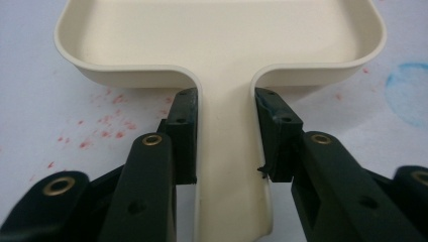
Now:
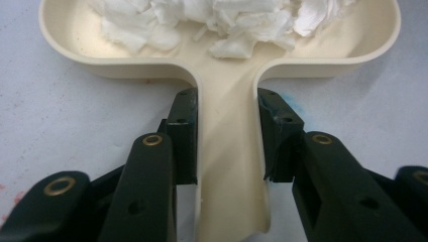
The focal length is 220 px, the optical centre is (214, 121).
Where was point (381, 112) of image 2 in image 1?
out of view
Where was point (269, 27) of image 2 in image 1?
out of view
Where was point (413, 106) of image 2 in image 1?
out of view
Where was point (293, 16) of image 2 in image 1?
out of view
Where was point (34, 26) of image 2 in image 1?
out of view
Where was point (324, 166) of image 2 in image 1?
on the gripper
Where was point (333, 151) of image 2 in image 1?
on the gripper
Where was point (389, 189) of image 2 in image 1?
on the gripper
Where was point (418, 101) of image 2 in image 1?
out of view
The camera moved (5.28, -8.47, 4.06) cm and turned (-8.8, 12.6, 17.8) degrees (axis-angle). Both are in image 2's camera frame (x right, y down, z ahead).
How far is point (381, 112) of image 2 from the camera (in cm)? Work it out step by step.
In image 1: out of view, so can't triangulate
Depth ≈ 12.4 cm
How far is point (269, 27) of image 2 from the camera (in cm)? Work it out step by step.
In image 1: out of view, so can't triangulate
Depth ≈ 10.3 cm
